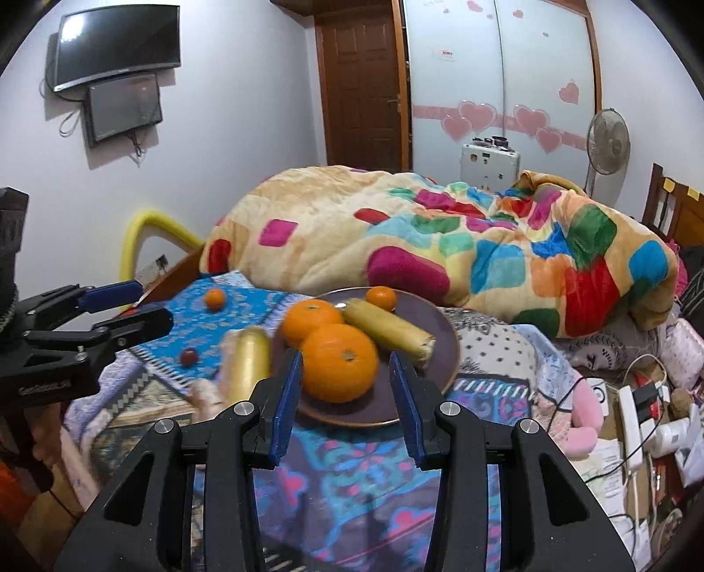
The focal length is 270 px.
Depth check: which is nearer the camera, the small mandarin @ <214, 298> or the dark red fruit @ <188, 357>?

The dark red fruit

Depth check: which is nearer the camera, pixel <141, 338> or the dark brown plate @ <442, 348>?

Pixel <141, 338>

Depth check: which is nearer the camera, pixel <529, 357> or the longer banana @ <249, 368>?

The longer banana @ <249, 368>

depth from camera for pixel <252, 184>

71.2 inches

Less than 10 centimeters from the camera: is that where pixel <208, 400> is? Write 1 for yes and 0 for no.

0

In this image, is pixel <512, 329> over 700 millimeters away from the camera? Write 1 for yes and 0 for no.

0

